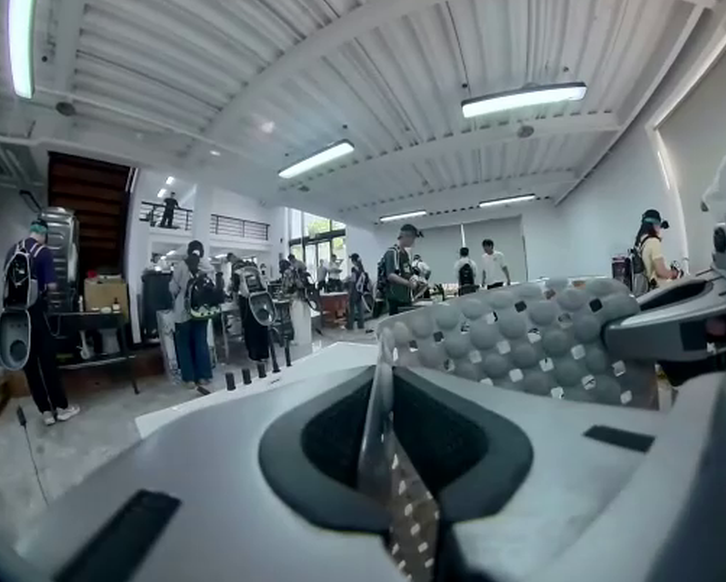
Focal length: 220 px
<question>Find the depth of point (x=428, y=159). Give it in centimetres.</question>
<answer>approximately 302.9 centimetres</answer>
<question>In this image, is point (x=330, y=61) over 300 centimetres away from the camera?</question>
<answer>no</answer>
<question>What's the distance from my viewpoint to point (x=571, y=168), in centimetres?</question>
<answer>approximately 274.1 centimetres</answer>
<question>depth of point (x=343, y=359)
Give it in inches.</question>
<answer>approximately 60.5 inches</answer>
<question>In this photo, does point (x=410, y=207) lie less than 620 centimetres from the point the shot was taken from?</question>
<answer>yes</answer>
